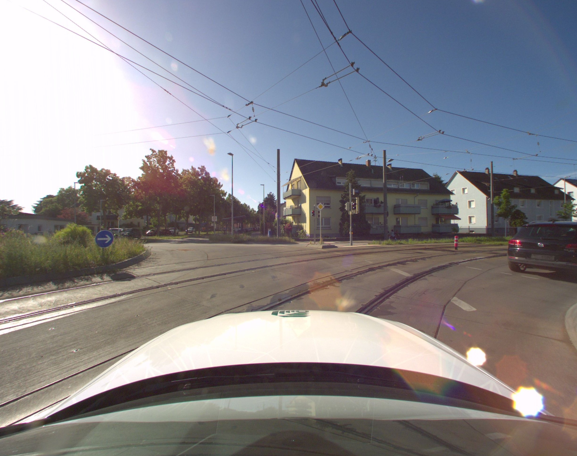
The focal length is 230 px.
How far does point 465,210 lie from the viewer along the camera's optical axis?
42840 millimetres

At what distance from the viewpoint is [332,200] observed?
30960 millimetres

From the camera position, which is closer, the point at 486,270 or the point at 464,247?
the point at 486,270

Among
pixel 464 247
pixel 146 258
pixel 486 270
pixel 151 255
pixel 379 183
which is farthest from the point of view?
pixel 379 183

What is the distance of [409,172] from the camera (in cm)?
3968

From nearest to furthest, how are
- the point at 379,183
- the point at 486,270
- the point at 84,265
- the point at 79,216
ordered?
the point at 84,265, the point at 486,270, the point at 379,183, the point at 79,216

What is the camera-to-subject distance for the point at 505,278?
6563 millimetres

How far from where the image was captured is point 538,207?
4225 centimetres

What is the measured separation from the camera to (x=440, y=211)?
34.6 m

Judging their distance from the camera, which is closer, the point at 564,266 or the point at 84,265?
the point at 564,266

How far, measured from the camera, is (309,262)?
926 centimetres

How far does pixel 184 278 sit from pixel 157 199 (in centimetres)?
3479

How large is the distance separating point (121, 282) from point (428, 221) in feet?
130

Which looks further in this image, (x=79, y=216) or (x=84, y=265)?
(x=79, y=216)

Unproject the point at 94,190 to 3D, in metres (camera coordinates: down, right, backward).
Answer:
(-5.70, -29.66, -34.74)

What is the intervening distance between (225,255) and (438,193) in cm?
3639

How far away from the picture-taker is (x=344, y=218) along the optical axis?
1078 inches

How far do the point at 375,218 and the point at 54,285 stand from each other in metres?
33.0

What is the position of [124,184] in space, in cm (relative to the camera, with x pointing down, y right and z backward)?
(-689, -2627, -3634)

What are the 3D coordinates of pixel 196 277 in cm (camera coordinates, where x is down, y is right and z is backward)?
(142, -266, -666)

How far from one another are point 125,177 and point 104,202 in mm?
7492

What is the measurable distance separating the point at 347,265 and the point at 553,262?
215 inches

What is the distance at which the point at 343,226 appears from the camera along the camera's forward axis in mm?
27090
